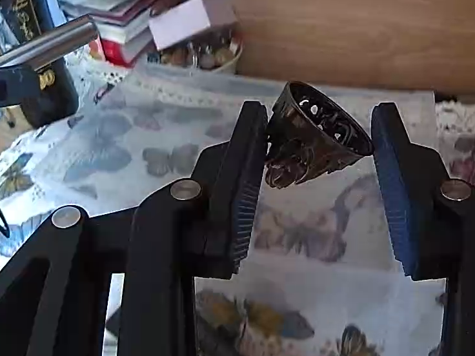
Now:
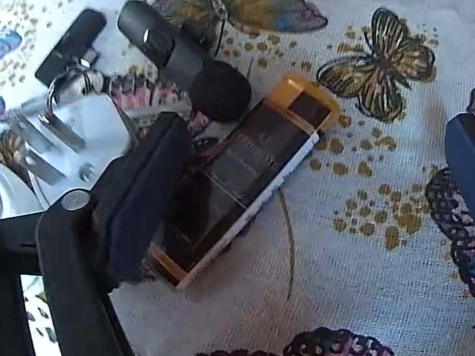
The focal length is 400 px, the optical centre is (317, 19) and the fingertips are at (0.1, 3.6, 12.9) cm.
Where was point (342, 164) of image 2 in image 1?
out of view
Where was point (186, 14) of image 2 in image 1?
[218, 313]
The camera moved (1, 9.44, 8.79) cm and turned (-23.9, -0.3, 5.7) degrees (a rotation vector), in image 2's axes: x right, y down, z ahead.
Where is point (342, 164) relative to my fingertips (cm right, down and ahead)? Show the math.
Match in image 1: out of view, so can't triangulate
Estimated depth ≈ 11.9 cm
Right of the camera ≈ 0.8 cm
Down from the camera ≈ 4.5 cm
Offset = (right, down, depth) - fingertips = (0.8, 4.5, 11.9) - (0.1, 3.6, 12.9) = (0.7, 0.9, -1.0) cm
Would the fingertips close on that exact spot? yes
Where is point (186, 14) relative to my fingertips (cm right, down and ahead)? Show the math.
Match in image 1: (218, 313)
Lens distortion: too large to triangulate
Estimated depth ≈ 16.6 cm
Right of the camera ≈ -5.6 cm
Down from the camera ≈ -0.2 cm
Offset = (right, down, depth) - fingertips = (-5.6, -0.2, 16.6) - (0.1, 3.6, 12.9) = (-5.7, -3.8, 3.7) cm
Would the fingertips close on that exact spot? no
